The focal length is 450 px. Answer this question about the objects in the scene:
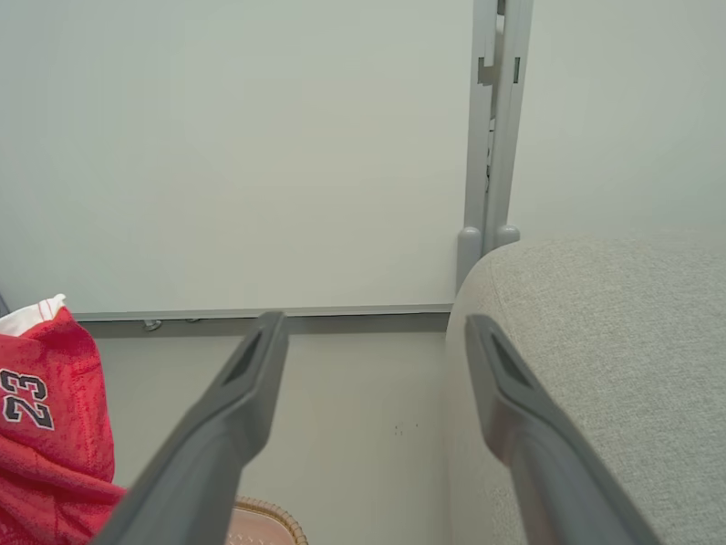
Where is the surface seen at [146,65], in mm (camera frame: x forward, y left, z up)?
(687, 332, 317)

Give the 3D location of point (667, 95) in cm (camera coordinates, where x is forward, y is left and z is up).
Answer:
(67.0, -45.2, 26.3)

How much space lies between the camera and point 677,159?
2.335 feet

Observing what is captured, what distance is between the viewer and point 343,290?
2.834ft

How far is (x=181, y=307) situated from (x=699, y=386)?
85.3cm

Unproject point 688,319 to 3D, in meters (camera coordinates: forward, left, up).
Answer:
(0.326, -0.238, -0.035)

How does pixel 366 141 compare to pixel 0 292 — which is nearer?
pixel 366 141

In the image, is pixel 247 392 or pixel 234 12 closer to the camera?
pixel 247 392

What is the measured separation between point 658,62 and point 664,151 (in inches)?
5.31

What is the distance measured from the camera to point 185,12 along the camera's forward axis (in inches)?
25.61

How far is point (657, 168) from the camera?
72.0 cm

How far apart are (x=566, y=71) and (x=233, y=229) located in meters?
0.595

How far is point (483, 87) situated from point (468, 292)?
0.357 metres

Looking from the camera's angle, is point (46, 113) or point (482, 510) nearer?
point (482, 510)

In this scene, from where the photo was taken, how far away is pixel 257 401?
87 millimetres

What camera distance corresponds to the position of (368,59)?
673 millimetres

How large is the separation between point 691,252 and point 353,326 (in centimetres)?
64.9

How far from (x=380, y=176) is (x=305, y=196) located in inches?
5.29

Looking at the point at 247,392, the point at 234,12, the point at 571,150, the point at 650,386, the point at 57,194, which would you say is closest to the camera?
the point at 247,392

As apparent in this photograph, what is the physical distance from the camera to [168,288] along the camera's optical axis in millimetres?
883

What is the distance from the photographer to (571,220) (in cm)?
76.9

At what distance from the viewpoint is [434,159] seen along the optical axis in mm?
737

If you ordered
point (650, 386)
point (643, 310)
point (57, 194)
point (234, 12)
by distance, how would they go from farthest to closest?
point (57, 194), point (234, 12), point (643, 310), point (650, 386)
